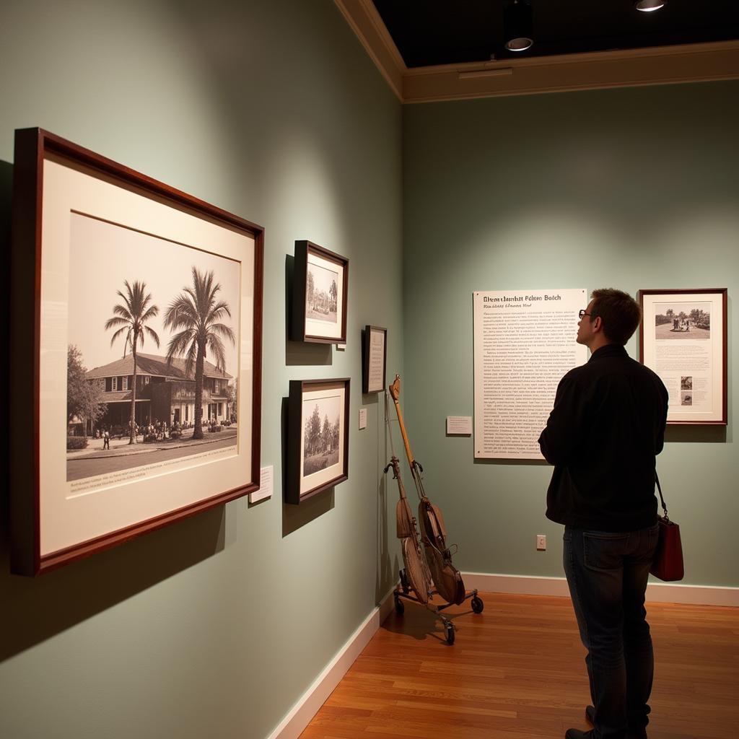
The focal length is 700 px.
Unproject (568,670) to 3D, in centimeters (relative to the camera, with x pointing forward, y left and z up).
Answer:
(335, -95, -145)

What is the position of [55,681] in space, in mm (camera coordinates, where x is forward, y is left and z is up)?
(1396, 630, -625)

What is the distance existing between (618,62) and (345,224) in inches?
93.7

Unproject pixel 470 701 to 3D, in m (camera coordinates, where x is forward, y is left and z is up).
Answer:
(3.05, -0.44, -1.45)

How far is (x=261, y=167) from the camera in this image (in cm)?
241

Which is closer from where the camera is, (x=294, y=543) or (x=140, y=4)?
(x=140, y=4)

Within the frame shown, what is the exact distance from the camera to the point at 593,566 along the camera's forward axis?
2.46 m

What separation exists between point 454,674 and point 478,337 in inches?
84.4

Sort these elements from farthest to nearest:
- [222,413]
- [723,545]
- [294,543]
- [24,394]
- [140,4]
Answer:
[723,545] → [294,543] → [222,413] → [140,4] → [24,394]

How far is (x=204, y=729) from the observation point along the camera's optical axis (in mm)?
2002

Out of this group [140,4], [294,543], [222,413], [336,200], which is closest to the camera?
[140,4]

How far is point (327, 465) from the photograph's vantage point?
2.98m

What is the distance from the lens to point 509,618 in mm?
4094

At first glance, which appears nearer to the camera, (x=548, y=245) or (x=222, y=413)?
(x=222, y=413)

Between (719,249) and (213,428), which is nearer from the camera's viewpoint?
(213,428)

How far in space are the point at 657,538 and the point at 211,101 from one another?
214 cm

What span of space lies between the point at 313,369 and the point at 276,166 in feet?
2.73

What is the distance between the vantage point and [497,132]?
4645 mm

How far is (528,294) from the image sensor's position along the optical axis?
15.0 ft

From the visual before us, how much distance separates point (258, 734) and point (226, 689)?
0.34 metres

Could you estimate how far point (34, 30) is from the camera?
1.33m

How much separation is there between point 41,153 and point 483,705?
2761 mm

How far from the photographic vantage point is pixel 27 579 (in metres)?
1.33
